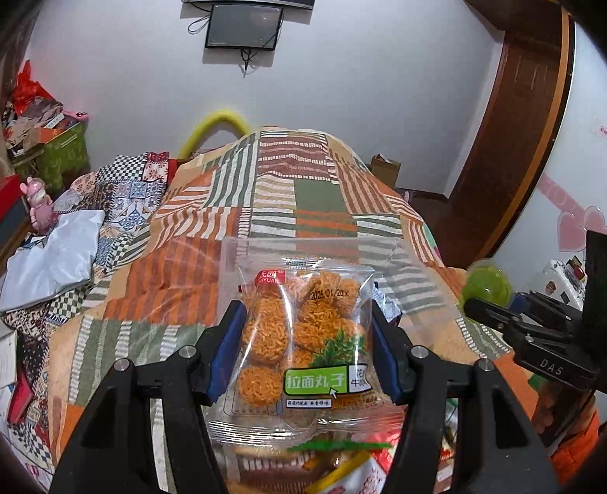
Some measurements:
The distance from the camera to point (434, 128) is 161.4 cm.
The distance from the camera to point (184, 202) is 46.2 cm.
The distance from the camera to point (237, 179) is 50.2 cm.
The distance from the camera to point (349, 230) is 43.4 cm.
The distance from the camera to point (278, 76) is 116.2 cm.
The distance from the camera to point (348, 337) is 9.7 cm.
